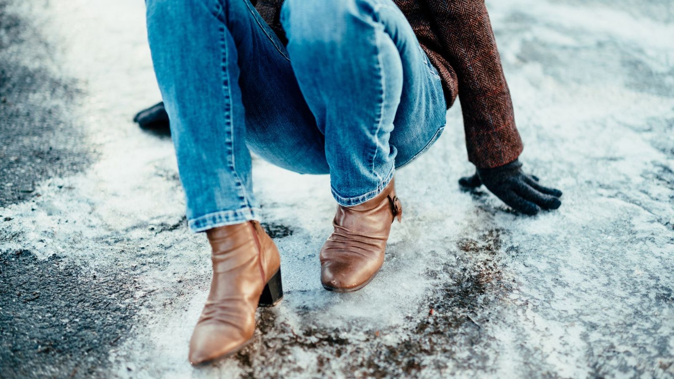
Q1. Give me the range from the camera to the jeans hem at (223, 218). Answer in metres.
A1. 0.944 metres

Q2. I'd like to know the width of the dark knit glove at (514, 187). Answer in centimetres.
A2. 8.4 centimetres

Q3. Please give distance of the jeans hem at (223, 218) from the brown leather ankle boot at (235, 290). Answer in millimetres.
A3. 104 millimetres

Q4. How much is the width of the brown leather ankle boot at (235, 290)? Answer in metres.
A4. 0.098 metres

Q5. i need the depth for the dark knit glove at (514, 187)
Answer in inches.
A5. 51.2 inches

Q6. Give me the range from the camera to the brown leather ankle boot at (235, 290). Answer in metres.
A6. 0.960 metres

